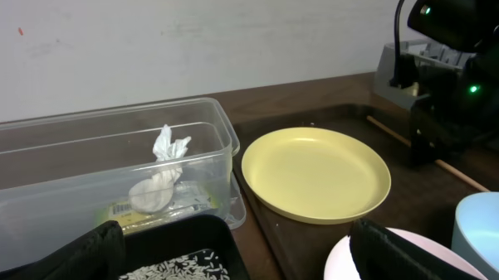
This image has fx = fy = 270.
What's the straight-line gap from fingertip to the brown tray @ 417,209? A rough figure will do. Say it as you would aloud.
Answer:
thirty centimetres
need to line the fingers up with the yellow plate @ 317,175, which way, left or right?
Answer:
right
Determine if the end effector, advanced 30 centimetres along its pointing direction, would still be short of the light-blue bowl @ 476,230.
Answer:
no
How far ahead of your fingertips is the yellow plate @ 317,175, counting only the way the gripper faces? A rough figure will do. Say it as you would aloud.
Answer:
twenty-three centimetres
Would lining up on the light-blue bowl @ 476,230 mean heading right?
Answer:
yes
